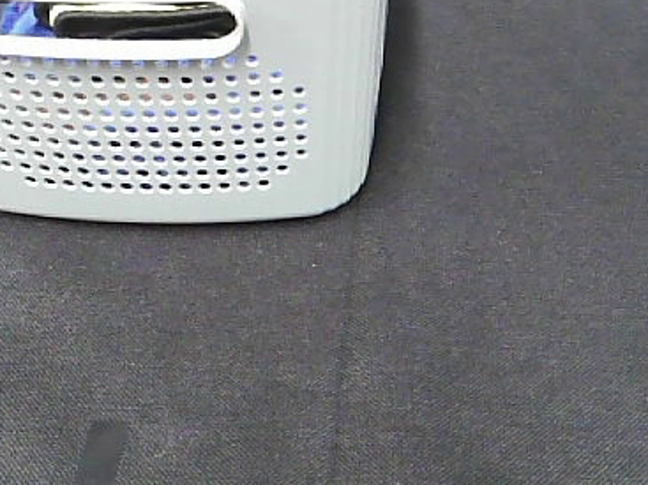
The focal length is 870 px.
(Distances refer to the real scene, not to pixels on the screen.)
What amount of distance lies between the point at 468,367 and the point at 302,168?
0.413 feet

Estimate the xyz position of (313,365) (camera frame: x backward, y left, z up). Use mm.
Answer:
(-407, 5, -58)

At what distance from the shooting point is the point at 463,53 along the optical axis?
549 millimetres

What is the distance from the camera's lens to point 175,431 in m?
0.387

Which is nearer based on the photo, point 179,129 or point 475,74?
point 179,129

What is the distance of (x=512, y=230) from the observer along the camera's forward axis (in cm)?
45.5

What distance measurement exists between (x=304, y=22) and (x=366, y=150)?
10.0cm

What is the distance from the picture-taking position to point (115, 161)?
1.400ft

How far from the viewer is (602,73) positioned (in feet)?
1.744

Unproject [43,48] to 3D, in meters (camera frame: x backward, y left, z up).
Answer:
(-0.375, 0.120, 0.083)

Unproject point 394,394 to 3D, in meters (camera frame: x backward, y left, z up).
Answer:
(-0.395, -0.032, -0.069)

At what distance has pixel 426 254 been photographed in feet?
1.469

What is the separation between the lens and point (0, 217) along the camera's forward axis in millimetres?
477

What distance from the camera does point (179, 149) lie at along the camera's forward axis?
419mm

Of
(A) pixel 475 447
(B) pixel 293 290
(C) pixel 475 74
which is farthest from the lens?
(C) pixel 475 74

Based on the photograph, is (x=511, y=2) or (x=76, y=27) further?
(x=511, y=2)

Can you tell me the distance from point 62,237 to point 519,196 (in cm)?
24.6

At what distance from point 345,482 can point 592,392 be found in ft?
0.389

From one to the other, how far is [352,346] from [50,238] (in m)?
0.176

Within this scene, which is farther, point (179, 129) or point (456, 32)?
point (456, 32)

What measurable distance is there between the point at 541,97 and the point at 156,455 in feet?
0.998

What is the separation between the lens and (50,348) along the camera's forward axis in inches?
16.48

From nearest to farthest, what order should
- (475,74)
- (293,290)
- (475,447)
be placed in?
(475,447)
(293,290)
(475,74)
